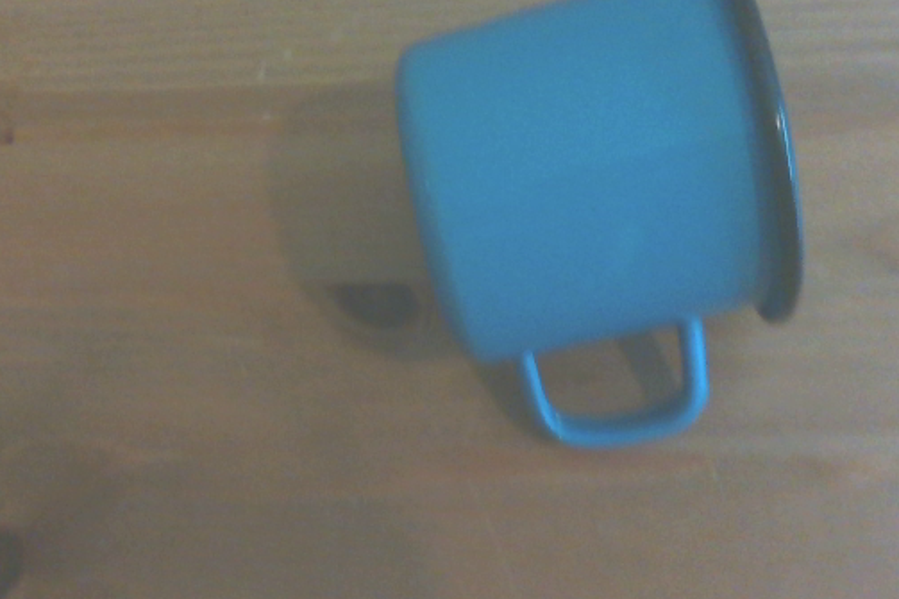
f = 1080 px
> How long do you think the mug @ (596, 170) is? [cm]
Approximately 11.7 cm.
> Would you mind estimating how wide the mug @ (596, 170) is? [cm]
Approximately 8.0 cm.
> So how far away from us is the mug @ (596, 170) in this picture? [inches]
Approximately 9.2 in.
